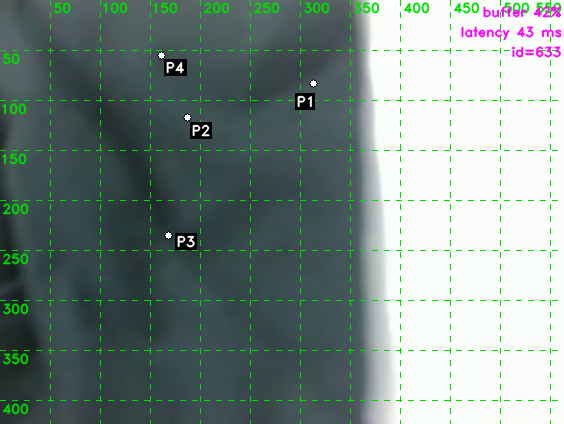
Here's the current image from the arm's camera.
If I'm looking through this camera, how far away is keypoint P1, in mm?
300

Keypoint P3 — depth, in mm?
296

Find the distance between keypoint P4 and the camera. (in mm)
301

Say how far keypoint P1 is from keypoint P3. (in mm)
80

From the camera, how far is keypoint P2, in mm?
298

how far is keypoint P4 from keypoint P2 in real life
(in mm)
26

